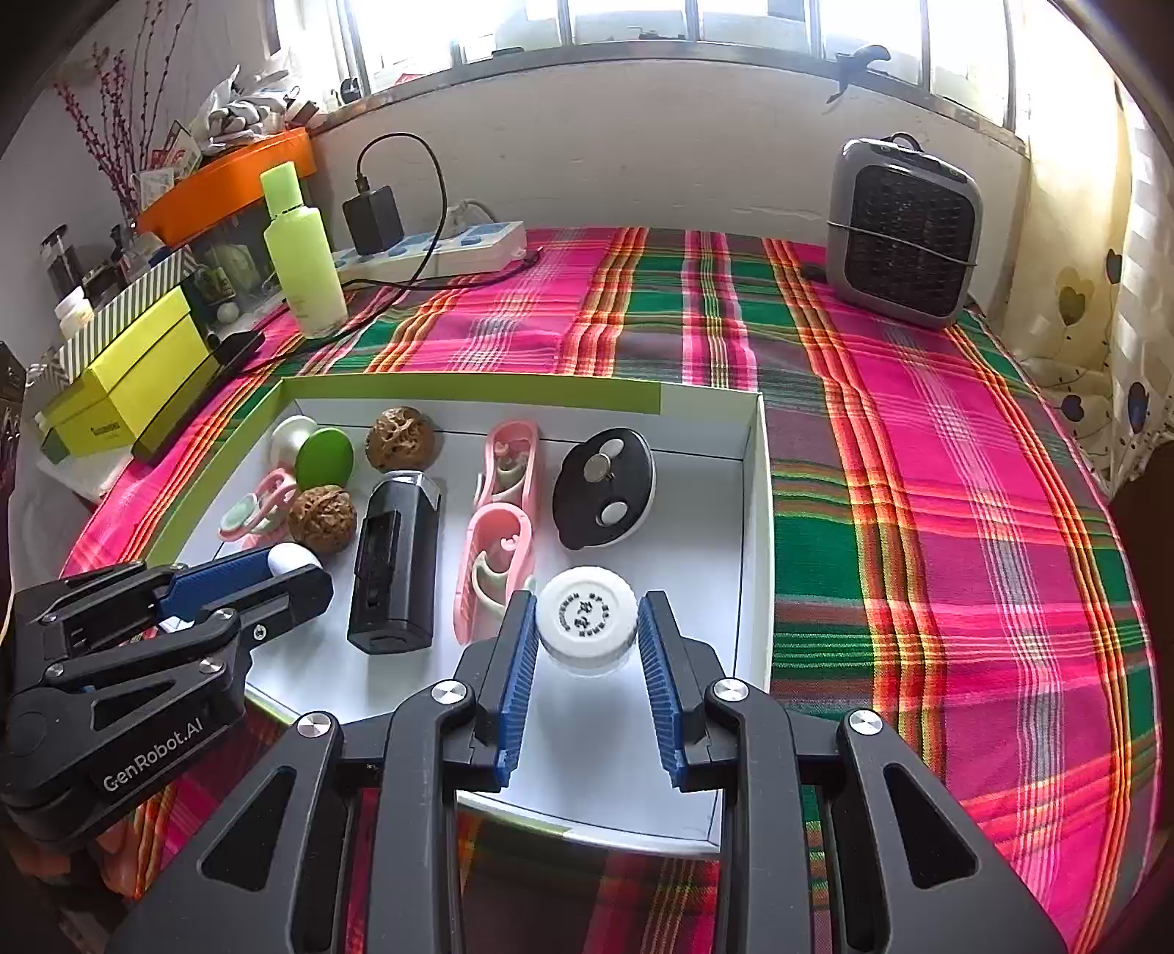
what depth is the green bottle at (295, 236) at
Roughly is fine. 253 millimeters
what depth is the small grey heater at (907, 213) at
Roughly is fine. 201 millimeters
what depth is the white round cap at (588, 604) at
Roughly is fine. 114 millimeters
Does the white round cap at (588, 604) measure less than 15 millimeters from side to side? no
